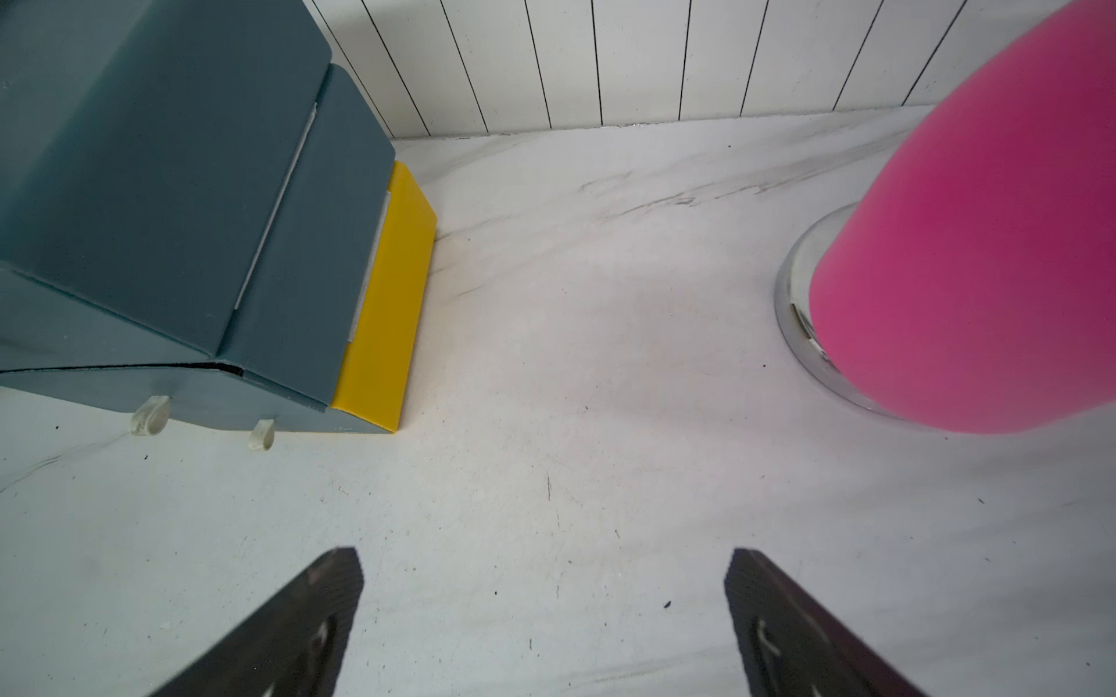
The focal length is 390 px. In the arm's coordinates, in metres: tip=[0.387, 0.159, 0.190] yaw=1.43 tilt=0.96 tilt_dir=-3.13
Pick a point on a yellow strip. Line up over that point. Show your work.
Yellow strip: at (378, 354)
Where the gripper would land: (605, 568)
Gap right in the picture: about -0.151 m
Gap up in the picture: about 0.126 m
Picture right, in the arm's axes = (cos(yaw), sin(yaw)) = (cos(1.43), sin(1.43)) = (0.140, 0.990)
Picture up, in the arm's axes = (-sin(yaw), cos(yaw)) = (-0.990, 0.140)
Move = gap right * picture right + gap up * picture up = -0.151 * (0.140, 0.990) + 0.126 * (-0.990, 0.140) = (-0.146, -0.132) m
New position = tip + move = (0.387, 0.159) + (-0.146, -0.132) = (0.241, 0.027) m
Length of the move = sqrt((-0.146)^2 + (-0.132)^2) = 0.197 m
Already lined up (within 0.02 m)? 0.197 >= 0.02, so no
